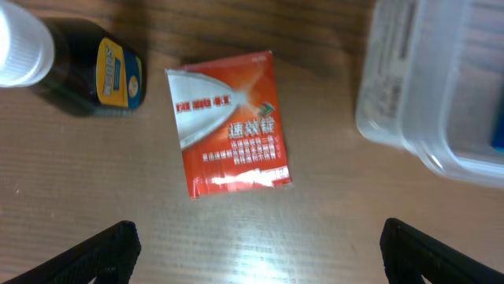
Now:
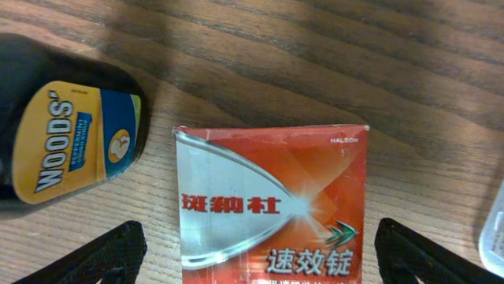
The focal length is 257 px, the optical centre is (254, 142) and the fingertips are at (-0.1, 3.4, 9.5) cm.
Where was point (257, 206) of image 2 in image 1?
[218, 101]
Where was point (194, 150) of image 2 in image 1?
[179, 77]
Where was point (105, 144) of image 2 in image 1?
[127, 82]
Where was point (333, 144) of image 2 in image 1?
[253, 62]
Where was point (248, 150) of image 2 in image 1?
[209, 71]
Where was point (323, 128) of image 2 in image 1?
[247, 55]
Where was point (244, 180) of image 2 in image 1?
[209, 88]
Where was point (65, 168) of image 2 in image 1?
[112, 87]
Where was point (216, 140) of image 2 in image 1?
[191, 69]
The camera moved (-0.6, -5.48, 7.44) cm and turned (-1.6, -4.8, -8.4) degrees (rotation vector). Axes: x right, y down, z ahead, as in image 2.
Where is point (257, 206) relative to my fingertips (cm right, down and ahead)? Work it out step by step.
Same point in image 1: (218, 101)
Lens distortion: small
Corrected for the turn = (218, 101) rotated by (1.6, 4.8, 8.4) degrees = (246, 91)
Parallax in y = 91 - 206 = -115 px
Pixels from centre = 91 - 142 = -51 px
Depth = (focal length * move down - pixels from centre * move ahead) / parallax = (257 * (-5.48) - (-51) * 7.44) / (-115) = (-1408.36 - (-379.44)) / (-115) = -1028.92 / (-115) = 8.9 cm
Right of the camera = (x - centre x) * depth / focal length = (257 - 254) * 8.9 / 257 = 0.1 cm
Down from the camera = (y - centre y) * depth / focal length = (206 - 142) * 8.9 / 257 = 2.2 cm
From the fingertips = (right, down, depth) - fingertips = (0.1, 2.2, 8.9) - (-0.1, 3.4, 9.5) = (0.2, -1.2, -0.6) cm
Is that point where the fingertips would close? maybe
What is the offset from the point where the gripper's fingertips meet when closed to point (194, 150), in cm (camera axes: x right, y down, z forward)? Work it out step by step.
Same point in image 1: (179, 77)
Lens distortion: small
Corrected for the turn = (179, 77) rotated by (1.6, 4.8, 8.4) degrees = (212, 62)
Parallax in y = 62 - 150 = -88 px
Pixels from centre = 62 - 142 = -80 px
Depth = (focal length * move down - pixels from centre * move ahead) / parallax = (257 * (-5.48) - (-80) * 7.44) / (-88) = (-1408.36 - (-595.2)) / (-88) = -813.16 / (-88) = 9.2 cm
Right of the camera = (x - centre x) * depth / focal length = (194 - 254) * 9.2 / 257 = -2.1 cm
Down from the camera = (y - centre y) * depth / focal length = (150 - 142) * 9.2 / 257 = 0.3 cm
From the fingertips = (right, down, depth) - fingertips = (-2.1, 0.3, 9.2) - (-0.1, 3.4, 9.5) = (-2.0, -3.1, -0.3) cm
Is that point where the fingertips would close? no
